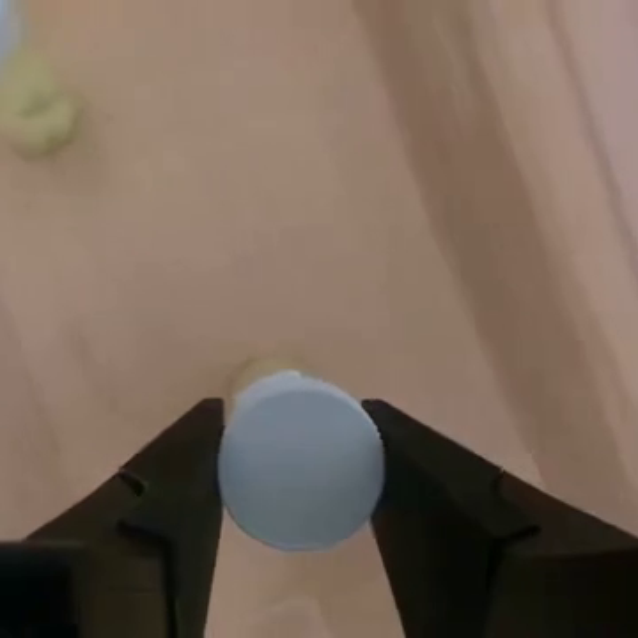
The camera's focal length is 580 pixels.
Q1. Not the length, the width: how wide is the white cap seen at (302,463)?
A: 0.054 m B: 0.233 m C: 0.112 m D: 0.026 m
A1. D

Q2. distance from camera to the white cap seen at (302,463)?
A: 0.088 m B: 0.192 m C: 0.041 m
A2. A

